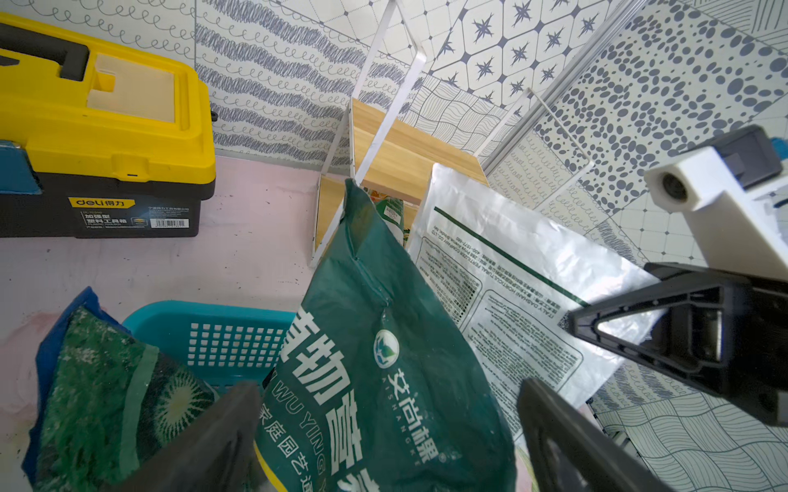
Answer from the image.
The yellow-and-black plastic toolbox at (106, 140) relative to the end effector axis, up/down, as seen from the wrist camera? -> 4.7 cm up
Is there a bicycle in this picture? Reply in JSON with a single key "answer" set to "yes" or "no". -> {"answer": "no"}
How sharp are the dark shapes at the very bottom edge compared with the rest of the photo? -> Blurry and out of focus
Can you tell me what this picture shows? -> A robotic gripper holds a white-and-green printed bag on a pink surface with other green bags, a blue basket, a yellow-and-black toolbox and a small wooden shelf, in front of patterned walls.
